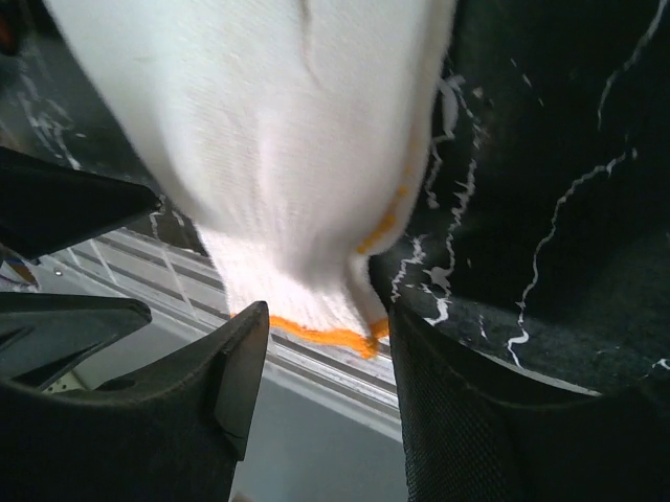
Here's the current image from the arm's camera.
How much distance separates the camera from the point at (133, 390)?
~3 inches
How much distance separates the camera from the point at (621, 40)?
~3 inches
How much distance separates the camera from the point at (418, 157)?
~5 inches
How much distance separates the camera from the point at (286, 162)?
~5 inches
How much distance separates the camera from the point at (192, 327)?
~12 inches
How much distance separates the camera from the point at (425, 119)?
~5 inches
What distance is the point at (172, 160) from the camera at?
~6 inches
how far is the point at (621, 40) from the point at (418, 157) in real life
~2 inches
